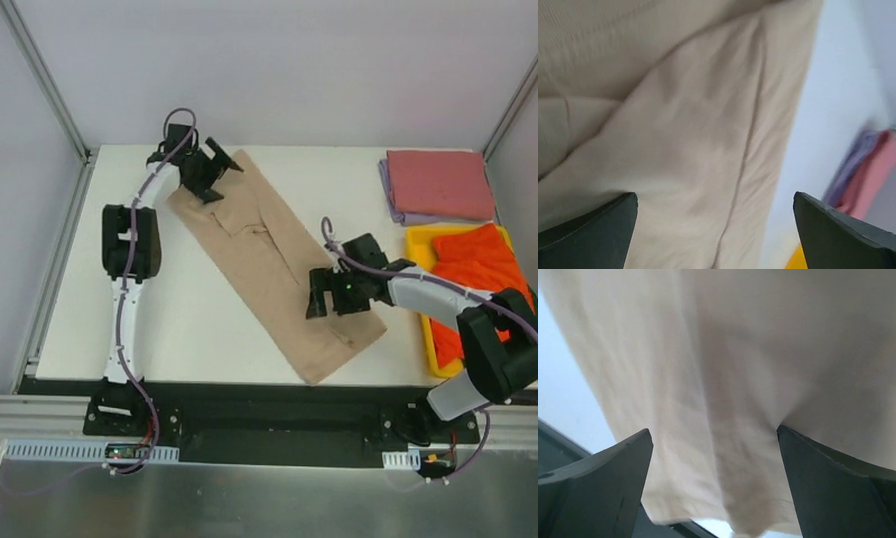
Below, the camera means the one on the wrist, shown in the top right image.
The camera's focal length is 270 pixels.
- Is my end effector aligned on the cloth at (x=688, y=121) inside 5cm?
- Yes.
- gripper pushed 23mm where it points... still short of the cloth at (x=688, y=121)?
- Yes.
